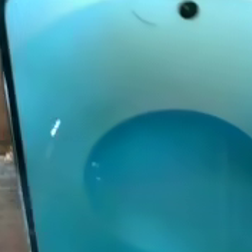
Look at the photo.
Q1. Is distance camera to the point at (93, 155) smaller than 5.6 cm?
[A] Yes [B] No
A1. [B]

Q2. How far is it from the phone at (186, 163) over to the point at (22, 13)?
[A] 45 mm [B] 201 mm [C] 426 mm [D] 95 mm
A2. [A]

